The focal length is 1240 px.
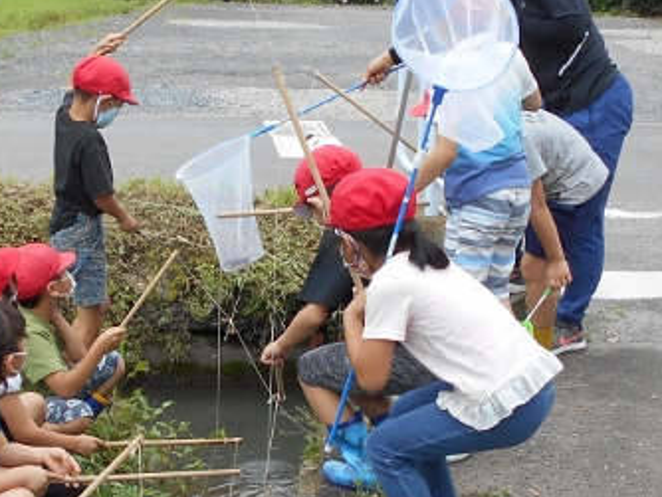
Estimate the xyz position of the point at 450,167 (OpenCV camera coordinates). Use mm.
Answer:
(452, -307, 4727)

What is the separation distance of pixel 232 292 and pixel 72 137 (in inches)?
56.8

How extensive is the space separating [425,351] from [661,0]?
106 ft

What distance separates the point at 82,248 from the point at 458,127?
1831 millimetres

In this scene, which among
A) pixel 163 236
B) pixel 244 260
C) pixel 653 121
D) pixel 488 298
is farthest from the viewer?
pixel 653 121

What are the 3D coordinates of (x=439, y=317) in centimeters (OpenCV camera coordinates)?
(31, 20, 353)

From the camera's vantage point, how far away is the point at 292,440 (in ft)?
19.5

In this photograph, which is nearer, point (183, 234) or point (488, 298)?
point (488, 298)

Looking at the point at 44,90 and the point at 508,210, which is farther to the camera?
the point at 44,90

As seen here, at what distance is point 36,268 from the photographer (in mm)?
4264

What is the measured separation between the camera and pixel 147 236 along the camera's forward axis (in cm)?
647

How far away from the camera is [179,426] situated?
534 cm

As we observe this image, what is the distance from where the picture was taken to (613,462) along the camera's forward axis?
4743 millimetres

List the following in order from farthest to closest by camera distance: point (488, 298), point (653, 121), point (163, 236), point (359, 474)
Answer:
point (653, 121), point (163, 236), point (359, 474), point (488, 298)

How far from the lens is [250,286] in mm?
6228

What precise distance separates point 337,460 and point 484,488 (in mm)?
558

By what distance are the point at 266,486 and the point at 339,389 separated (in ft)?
4.04

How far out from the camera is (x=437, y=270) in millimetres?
3577

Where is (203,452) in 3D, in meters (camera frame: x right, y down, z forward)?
(-0.60, 0.95, 5.75)

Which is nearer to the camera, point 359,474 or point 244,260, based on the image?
point 359,474

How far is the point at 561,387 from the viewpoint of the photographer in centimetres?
551

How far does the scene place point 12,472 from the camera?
3.71 m

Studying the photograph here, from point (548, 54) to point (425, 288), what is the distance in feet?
7.43
